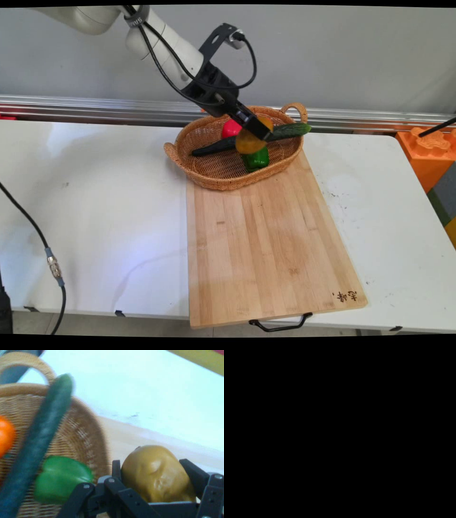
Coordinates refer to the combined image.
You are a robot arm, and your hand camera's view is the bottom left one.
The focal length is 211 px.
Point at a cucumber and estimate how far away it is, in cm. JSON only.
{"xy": [38, 440], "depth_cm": 29.1}
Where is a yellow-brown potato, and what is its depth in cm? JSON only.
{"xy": [158, 474], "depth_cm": 14.3}
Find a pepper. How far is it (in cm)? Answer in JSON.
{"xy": [61, 478], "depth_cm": 30.3}
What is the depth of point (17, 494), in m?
0.281
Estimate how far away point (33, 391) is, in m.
0.342
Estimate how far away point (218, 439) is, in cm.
51.0
